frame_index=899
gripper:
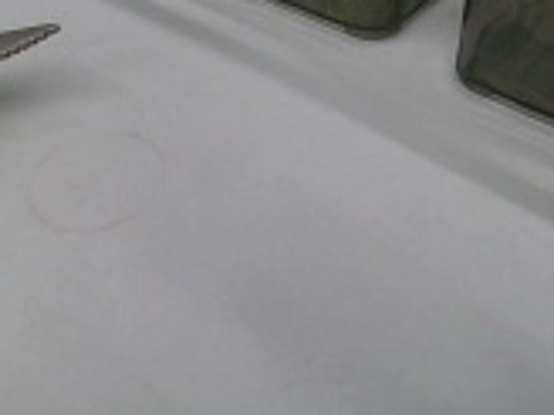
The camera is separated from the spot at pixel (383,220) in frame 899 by 7 inches.
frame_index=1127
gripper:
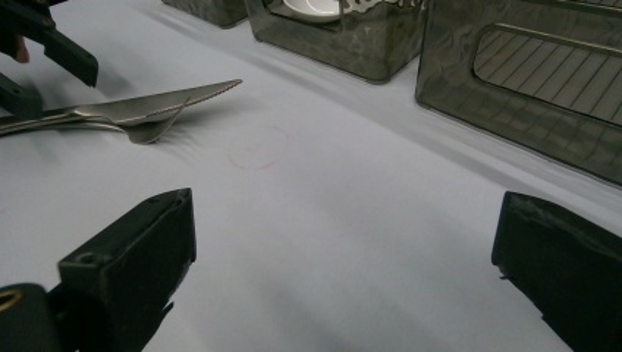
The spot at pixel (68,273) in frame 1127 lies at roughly 2 inches from the camera.
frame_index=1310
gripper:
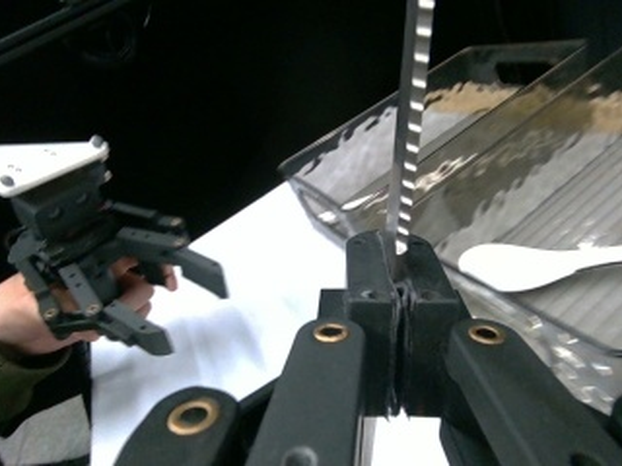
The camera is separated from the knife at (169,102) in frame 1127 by 9 inches.
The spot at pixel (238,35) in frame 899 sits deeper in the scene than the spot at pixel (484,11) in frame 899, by 2 inches.
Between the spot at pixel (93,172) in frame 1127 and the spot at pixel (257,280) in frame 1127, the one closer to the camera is the spot at pixel (257,280) in frame 1127.
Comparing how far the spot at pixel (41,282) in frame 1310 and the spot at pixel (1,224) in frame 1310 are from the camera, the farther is the spot at pixel (1,224) in frame 1310.
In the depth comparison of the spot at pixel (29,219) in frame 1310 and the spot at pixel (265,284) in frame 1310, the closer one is the spot at pixel (29,219) in frame 1310.
